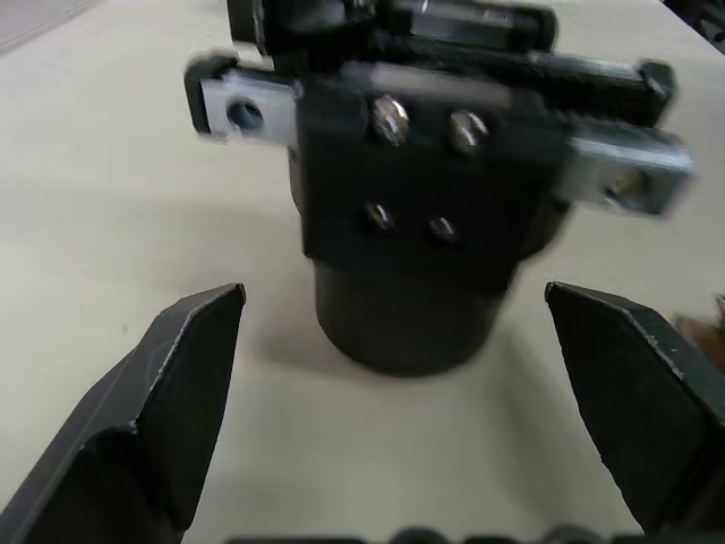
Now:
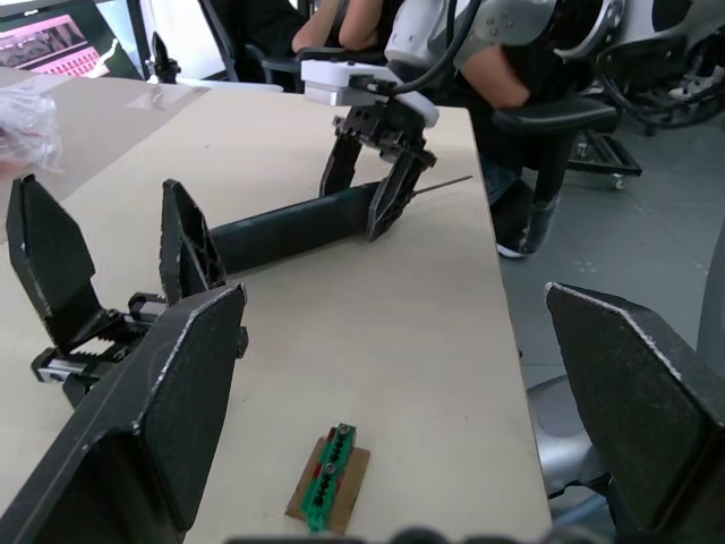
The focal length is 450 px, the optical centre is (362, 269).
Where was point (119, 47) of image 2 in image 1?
out of view
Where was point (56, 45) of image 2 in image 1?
out of view
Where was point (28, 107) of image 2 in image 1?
out of view
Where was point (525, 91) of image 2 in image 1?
out of view
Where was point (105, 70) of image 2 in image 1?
out of view
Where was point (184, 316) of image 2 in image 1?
on the gripper
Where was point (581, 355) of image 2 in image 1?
on the gripper
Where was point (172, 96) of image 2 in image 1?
out of view
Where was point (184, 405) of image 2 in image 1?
on the gripper
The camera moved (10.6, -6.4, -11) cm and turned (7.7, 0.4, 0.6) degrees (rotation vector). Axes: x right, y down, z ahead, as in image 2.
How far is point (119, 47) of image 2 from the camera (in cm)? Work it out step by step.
In image 1: out of view, so can't triangulate
Depth by eye ≈ 107.9 cm
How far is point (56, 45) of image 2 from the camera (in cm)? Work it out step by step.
In image 1: out of view, so can't triangulate
Depth by eye ≈ 92.5 cm
